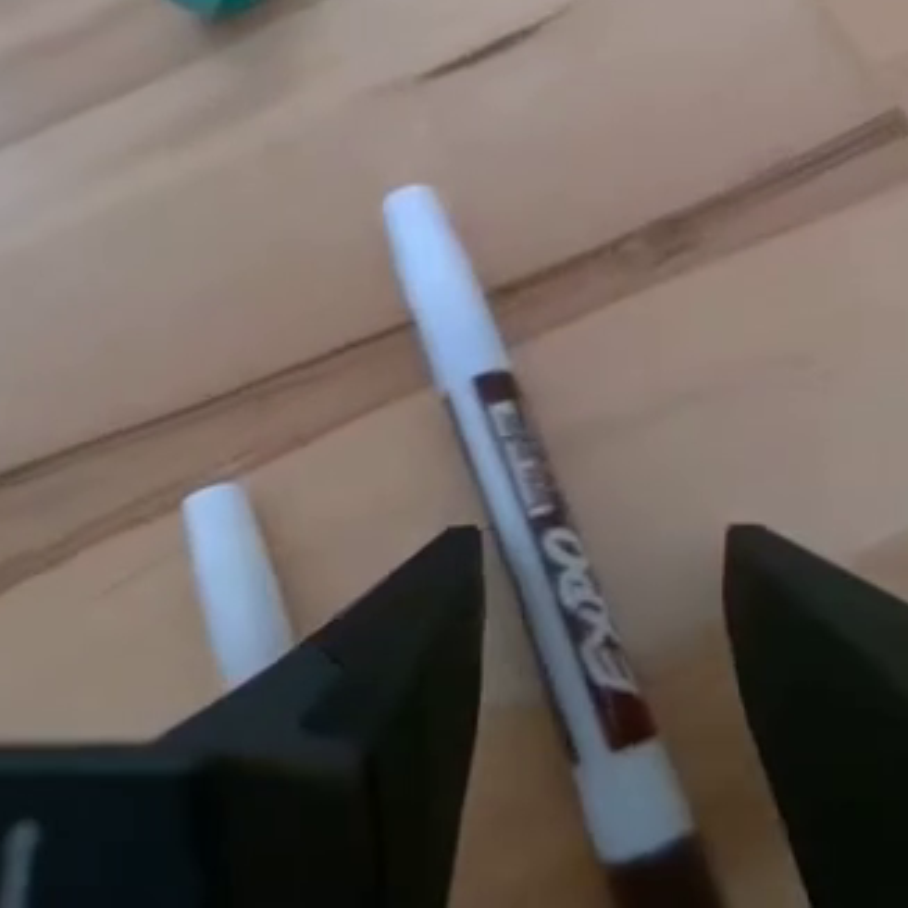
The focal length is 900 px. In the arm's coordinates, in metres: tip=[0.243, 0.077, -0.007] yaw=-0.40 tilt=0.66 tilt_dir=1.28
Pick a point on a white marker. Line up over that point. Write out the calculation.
White marker: pixel (528, 526)
Going straight down, the gripper lands at: (612, 577)
Offset right in the picture ≈ -0.011 m
Offset up in the picture ≈ 0.006 m
Picture right, in the arm's axes = (cos(yaw), sin(yaw)) = (cos(-0.40), sin(-0.40)) = (0.921, -0.389)
Picture up, in the arm's axes = (-sin(yaw), cos(yaw)) = (0.389, 0.921)
Move = offset right * picture right + offset up * picture up = -0.011 * (0.921, -0.389) + 0.006 * (0.389, 0.921) = (-0.008, 0.010) m
Target = tip + move = (0.243, 0.077) + (-0.008, 0.010) = (0.235, 0.087) m
Distance to move = sqrt((-0.008)^2 + 0.010^2) = 0.013 m
Lined up before moving (within 0.02 m)? 0.013 < 0.02, so yes
